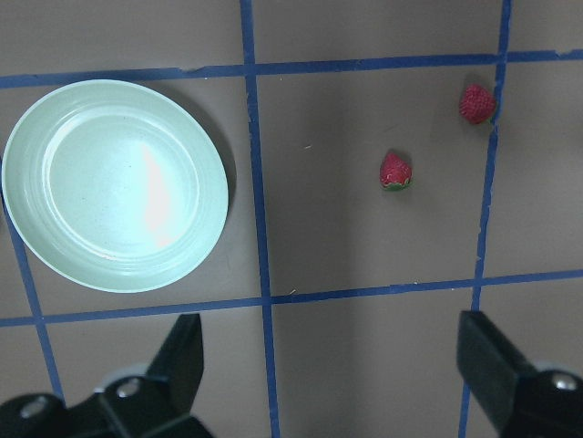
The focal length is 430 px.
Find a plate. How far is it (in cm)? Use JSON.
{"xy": [114, 180], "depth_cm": 40.5}
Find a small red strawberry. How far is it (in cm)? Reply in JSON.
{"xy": [478, 102], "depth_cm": 39.1}
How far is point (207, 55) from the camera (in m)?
0.383
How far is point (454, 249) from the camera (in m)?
0.467
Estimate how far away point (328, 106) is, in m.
0.407
